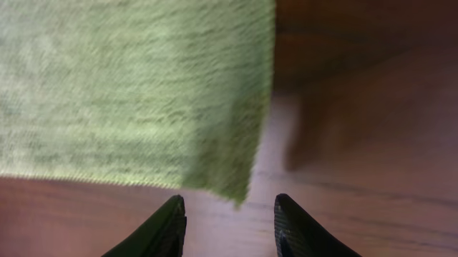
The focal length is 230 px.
TCP lateral offset to the green cloth at (136, 78): 3.6 centimetres to the left
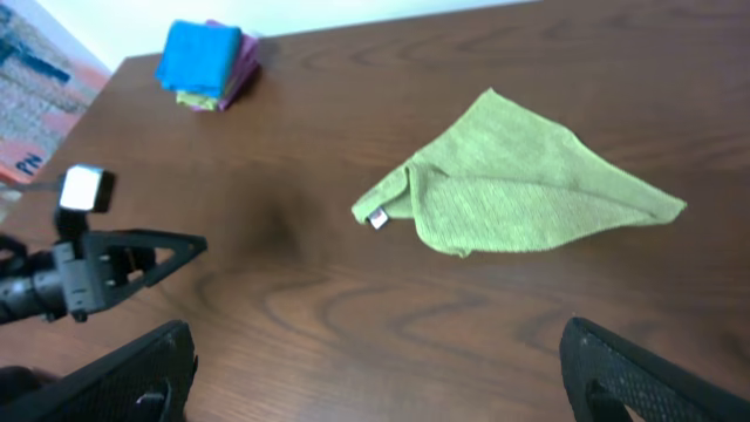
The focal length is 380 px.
TCP lateral offset to the green cloth at (504, 189): 15.6 centimetres to the right
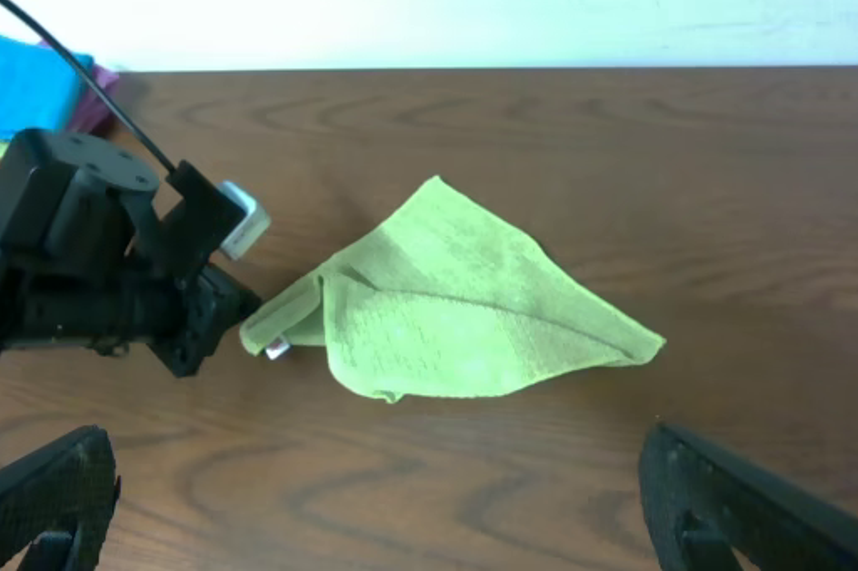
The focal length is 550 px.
TCP lateral offset to the green cloth at (443, 310): 6.4 centimetres to the right
